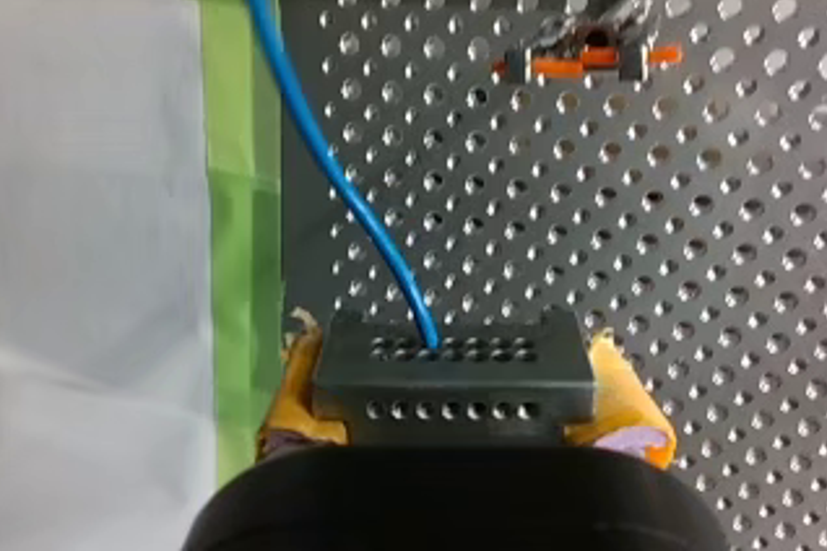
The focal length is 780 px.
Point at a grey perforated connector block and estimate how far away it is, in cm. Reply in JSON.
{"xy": [453, 367], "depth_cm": 11.6}
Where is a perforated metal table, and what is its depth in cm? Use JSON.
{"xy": [797, 250], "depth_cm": 33.7}
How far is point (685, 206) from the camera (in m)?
0.34
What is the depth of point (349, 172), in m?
0.38
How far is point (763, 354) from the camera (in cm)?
35.6
